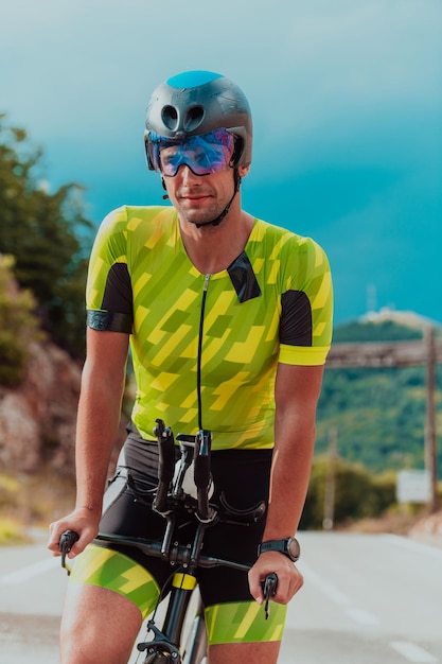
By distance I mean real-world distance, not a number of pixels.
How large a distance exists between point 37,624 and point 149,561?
231 inches

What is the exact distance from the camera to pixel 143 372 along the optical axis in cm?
355

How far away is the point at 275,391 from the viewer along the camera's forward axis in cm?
338

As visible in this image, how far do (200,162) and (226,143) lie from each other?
4.2 inches

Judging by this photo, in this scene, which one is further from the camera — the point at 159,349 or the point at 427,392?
the point at 427,392

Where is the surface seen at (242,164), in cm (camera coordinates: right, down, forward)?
(6, -48, 326)

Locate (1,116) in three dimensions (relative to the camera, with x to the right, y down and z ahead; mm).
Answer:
(-11710, -11512, 60562)

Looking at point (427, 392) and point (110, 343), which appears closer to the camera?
point (110, 343)

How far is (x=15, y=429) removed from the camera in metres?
41.1

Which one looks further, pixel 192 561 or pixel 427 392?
pixel 427 392

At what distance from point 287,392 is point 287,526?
0.40 metres

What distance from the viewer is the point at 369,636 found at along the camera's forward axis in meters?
9.23

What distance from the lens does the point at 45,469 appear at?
41750 millimetres

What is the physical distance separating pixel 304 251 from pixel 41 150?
6064cm

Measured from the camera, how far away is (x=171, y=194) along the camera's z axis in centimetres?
322

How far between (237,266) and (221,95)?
0.53 m

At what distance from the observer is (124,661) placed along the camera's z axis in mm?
3109

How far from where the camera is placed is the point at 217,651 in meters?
3.31

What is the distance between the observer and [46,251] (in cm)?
5597

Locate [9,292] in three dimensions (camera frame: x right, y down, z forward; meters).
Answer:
(-8.84, -1.66, 47.31)

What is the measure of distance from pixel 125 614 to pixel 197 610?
0.46 metres
